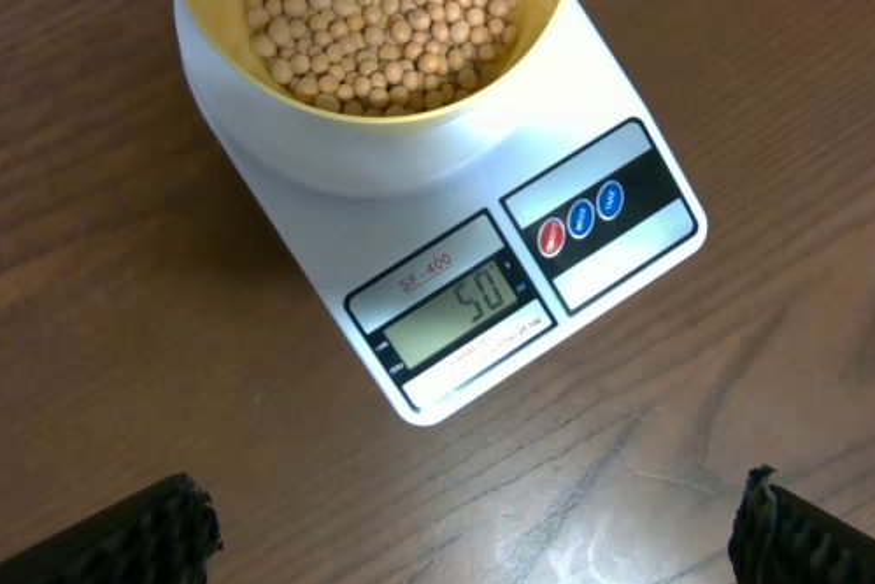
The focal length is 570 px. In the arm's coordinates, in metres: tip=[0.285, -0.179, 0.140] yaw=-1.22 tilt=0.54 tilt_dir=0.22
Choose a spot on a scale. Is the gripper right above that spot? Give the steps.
Scale: at (463, 265)
Going straight down, the gripper lands at: (448, 422)
Offset right in the image: about 0.005 m
Offset up in the image: about 0.063 m
Image right, in the arm's axes = (cos(yaw), sin(yaw)) = (cos(-1.22), sin(-1.22)) = (0.344, -0.939)
Image up, in the arm's axes = (-sin(yaw), cos(yaw)) = (0.939, 0.344)
Move = offset right * image right + offset up * image up = 0.005 * (0.344, -0.939) + 0.063 * (0.939, 0.344) = (0.061, 0.017) m
Target = tip + move = (0.285, -0.179) + (0.061, 0.017) = (0.346, -0.162) m
Distance to move = sqrt(0.061^2 + 0.017^2) = 0.063 m
Lined up (within 0.02 m)? 0.063 >= 0.02, so no
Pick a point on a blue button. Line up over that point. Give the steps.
Blue button: at (611, 195)
Going straight down, the gripper lands at: (448, 422)
Offset right in the image: about 0.064 m
Offset up in the image: about 0.093 m
Image right, in the arm's axes = (cos(yaw), sin(yaw)) = (cos(-1.22), sin(-1.22)) = (0.344, -0.939)
Image up, in the arm's axes = (-sin(yaw), cos(yaw)) = (0.939, 0.344)
Move = offset right * image right + offset up * image up = 0.064 * (0.344, -0.939) + 0.093 * (0.939, 0.344) = (0.109, -0.028) m
Target = tip + move = (0.285, -0.179) + (0.109, -0.028) = (0.394, -0.207) m
Distance to move = sqrt(0.109^2 + (-0.028)^2) = 0.113 m
Lined up already (within 0.02 m)? 0.113 >= 0.02, so no
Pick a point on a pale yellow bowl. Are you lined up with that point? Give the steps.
Pale yellow bowl: at (230, 34)
Going straight down, the gripper lands at: (448, 422)
Offset right in the image: about -0.069 m
Offset up in the image: about 0.125 m
Image right, in the arm's axes = (cos(yaw), sin(yaw)) = (cos(-1.22), sin(-1.22)) = (0.344, -0.939)
Image up, in the arm's axes = (-sin(yaw), cos(yaw)) = (0.939, 0.344)
Move = offset right * image right + offset up * image up = -0.069 * (0.344, -0.939) + 0.125 * (0.939, 0.344) = (0.094, 0.108) m
Target = tip + move = (0.285, -0.179) + (0.094, 0.108) = (0.379, -0.071) m
Distance to move = sqrt(0.094^2 + 0.108^2) = 0.143 m
Lined up (within 0.02 m)? 0.143 >= 0.02, so no
